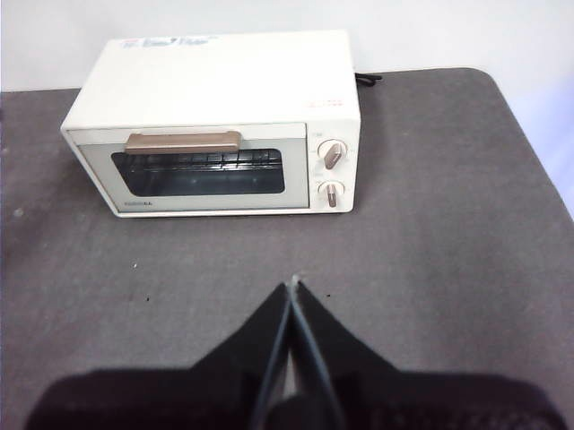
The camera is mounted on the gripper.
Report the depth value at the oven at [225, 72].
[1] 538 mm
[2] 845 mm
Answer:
1
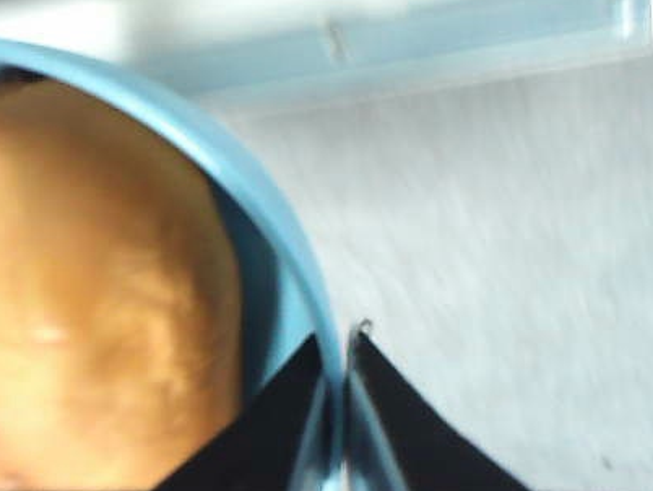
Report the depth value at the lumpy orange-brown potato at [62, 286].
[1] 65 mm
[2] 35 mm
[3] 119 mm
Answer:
3
